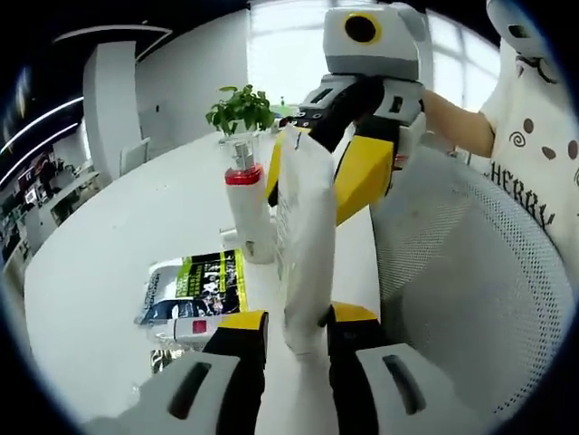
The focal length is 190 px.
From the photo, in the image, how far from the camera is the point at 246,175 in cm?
18.8

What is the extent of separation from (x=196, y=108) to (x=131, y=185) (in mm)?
2381

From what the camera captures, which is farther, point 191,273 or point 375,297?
point 191,273

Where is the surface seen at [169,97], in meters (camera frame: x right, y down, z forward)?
(-2.001, -1.925, 2.142)

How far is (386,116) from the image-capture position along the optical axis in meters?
0.088

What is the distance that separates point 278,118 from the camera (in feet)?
4.439

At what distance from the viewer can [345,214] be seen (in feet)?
0.267

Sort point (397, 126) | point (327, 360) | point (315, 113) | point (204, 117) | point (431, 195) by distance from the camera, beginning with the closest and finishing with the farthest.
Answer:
1. point (397, 126)
2. point (315, 113)
3. point (327, 360)
4. point (431, 195)
5. point (204, 117)

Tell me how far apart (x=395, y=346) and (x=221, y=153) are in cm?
89.3

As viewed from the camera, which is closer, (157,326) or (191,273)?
(157,326)

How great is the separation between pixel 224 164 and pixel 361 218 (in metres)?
0.521

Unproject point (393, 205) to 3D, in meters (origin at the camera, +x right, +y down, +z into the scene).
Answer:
(0.170, -0.020, 0.293)

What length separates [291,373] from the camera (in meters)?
0.135

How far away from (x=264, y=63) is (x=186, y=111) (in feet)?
4.537

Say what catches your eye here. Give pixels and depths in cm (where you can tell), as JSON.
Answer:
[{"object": "red-collared pump bottle", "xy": [246, 213], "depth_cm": 20.8}, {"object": "white table", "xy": [127, 245]}, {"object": "white tube", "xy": [303, 254], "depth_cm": 7.4}]

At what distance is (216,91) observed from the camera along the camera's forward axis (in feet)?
6.959

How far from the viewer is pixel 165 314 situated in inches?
6.90

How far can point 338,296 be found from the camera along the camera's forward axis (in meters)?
0.210
